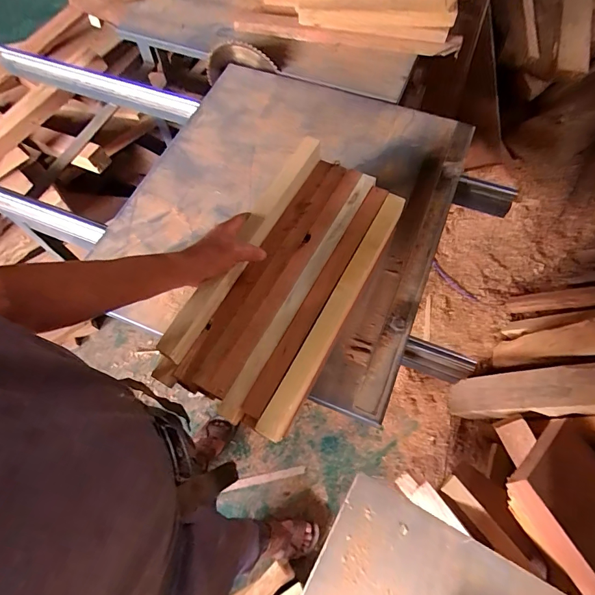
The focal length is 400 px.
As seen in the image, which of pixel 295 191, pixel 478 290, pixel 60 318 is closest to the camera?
pixel 60 318

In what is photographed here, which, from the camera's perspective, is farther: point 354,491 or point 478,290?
point 478,290

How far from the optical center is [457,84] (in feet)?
3.998

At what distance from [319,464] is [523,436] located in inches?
23.48

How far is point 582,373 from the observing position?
98.8cm

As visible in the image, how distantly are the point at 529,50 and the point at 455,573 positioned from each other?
1.710 m

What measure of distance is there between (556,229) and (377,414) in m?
1.384

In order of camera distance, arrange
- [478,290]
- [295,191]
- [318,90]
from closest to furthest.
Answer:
1. [295,191]
2. [318,90]
3. [478,290]

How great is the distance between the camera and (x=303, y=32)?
1037 millimetres

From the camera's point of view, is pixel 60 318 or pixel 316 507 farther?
pixel 316 507

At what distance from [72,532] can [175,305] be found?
19.67 inches

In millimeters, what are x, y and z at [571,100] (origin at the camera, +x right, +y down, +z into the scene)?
(1186, -852, 1709)

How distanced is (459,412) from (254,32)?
1.275 metres

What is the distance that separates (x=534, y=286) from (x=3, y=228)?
194.4cm

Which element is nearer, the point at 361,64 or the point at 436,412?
the point at 361,64

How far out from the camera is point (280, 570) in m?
1.085

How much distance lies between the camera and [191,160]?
90.1cm

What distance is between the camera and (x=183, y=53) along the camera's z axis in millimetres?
1084

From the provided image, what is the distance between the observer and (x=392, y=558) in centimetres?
49.8

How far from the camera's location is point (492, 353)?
4.412 feet

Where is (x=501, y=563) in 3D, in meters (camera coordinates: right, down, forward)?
(0.253, 0.330, 0.490)

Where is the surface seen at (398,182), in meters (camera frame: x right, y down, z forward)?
(0.216, -0.245, 0.844)

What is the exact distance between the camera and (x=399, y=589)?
1.585 ft
